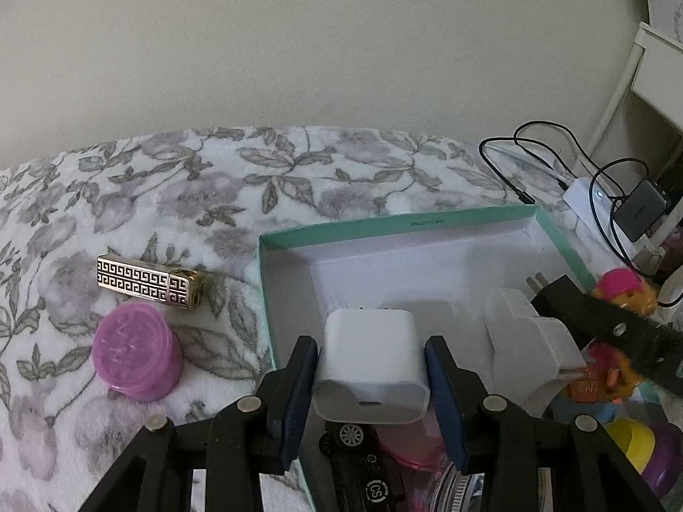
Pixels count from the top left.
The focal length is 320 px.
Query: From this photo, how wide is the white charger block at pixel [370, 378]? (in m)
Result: 0.039 m
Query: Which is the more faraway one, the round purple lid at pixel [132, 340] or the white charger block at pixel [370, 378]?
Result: The farther one is the round purple lid.
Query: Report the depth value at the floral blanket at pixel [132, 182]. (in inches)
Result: Maybe 8.9 in.
